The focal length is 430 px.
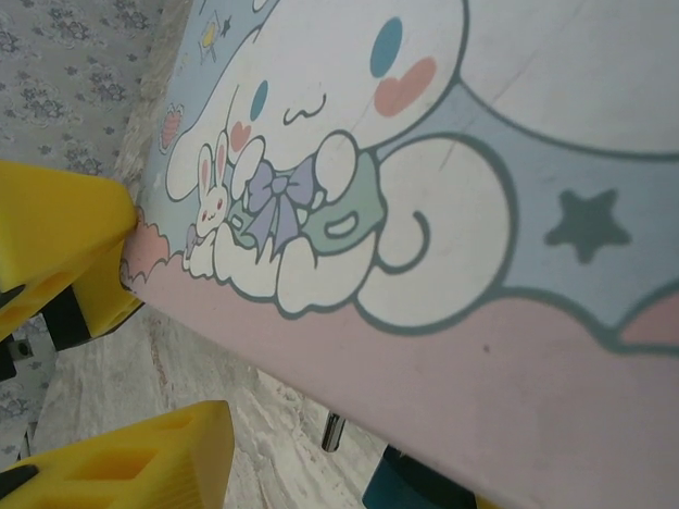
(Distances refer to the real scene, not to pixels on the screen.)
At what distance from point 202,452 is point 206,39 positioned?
0.315 feet

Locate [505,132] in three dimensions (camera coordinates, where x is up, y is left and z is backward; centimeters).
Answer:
(1.1, -1.5, -3.7)

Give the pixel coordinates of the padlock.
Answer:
(412, 493)

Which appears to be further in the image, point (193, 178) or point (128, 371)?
point (128, 371)

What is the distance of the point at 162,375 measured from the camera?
0.273m

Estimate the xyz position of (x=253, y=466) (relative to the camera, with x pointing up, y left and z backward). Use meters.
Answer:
(-0.089, 0.036, -0.177)

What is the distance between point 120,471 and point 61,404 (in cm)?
48.2

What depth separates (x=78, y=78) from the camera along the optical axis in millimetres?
574

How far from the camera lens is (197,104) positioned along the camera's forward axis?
10.3cm

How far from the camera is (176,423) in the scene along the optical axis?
0.260 ft

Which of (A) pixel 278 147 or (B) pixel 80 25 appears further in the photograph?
(B) pixel 80 25

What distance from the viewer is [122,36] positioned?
60.0 centimetres

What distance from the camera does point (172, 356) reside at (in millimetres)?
268

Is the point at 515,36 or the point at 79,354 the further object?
the point at 79,354

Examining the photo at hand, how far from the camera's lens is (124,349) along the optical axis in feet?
1.124

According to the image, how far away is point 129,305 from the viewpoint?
16.1 cm

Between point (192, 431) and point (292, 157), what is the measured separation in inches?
2.02
